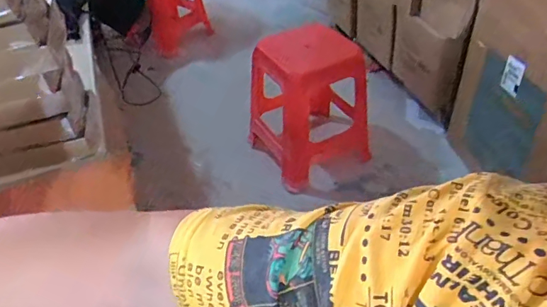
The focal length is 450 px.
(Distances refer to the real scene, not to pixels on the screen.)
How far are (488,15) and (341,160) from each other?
72.8 centimetres

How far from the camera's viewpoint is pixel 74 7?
1214 millimetres

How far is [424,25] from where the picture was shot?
1.58 meters

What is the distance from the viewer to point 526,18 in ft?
3.45

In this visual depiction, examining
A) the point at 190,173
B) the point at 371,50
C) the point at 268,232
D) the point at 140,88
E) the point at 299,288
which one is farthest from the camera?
the point at 371,50

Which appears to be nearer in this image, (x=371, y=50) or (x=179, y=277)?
(x=179, y=277)

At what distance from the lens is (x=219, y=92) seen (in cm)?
219.9

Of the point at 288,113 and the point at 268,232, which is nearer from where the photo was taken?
the point at 268,232

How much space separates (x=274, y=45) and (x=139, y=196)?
27.49 inches

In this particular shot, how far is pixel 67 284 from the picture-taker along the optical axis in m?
0.29

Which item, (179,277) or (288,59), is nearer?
(179,277)

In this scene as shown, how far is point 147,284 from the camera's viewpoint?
29.8 cm

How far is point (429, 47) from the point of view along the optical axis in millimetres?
1613

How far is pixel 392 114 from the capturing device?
1832mm

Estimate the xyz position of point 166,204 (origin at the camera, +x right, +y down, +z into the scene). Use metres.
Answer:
(-0.381, 0.181, 1.598)

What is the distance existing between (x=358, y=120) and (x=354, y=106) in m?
0.06

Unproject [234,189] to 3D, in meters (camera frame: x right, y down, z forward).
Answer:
(-0.144, 0.136, 1.666)

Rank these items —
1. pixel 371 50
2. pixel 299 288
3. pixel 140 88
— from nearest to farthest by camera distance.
pixel 299 288 → pixel 140 88 → pixel 371 50

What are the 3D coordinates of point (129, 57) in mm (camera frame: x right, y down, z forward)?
(-465, -309, 1443)

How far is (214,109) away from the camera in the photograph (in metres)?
2.26

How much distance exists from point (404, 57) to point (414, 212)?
1551 mm

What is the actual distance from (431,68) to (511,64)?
0.41 m

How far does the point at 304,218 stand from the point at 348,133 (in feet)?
4.65
